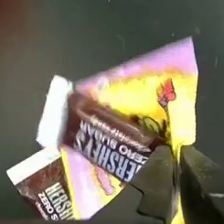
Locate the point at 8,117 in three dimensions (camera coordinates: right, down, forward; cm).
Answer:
(-6.7, 0.4, 20.4)

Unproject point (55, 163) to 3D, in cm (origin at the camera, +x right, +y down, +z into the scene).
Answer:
(-3.6, 3.4, 20.1)

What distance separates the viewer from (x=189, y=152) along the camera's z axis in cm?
9.3

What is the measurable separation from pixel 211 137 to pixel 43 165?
130 mm

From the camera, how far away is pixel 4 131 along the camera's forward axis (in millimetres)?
201

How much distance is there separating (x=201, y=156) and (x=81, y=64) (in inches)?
6.06

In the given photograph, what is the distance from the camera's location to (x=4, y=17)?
224mm

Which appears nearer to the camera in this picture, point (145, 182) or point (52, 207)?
point (145, 182)

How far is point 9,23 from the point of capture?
223mm

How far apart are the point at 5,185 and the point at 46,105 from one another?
0.187 ft

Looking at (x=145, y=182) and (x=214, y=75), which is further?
(x=214, y=75)

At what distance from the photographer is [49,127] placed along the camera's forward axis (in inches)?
8.19

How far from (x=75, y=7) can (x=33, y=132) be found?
0.104 m

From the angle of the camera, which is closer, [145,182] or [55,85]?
[145,182]

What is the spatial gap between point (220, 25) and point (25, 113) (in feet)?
0.625

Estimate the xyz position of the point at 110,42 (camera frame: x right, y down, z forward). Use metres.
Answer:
(0.000, -0.055, 0.238)

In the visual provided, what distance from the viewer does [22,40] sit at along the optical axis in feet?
0.727

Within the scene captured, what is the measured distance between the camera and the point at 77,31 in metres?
0.234

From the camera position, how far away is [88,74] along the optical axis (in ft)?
0.739

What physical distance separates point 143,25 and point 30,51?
9.4 centimetres

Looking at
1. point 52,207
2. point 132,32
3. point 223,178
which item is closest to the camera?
point 223,178

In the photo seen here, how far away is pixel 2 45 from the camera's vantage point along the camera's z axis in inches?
8.55

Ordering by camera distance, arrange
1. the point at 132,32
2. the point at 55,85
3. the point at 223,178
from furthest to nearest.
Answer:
the point at 132,32 > the point at 55,85 > the point at 223,178
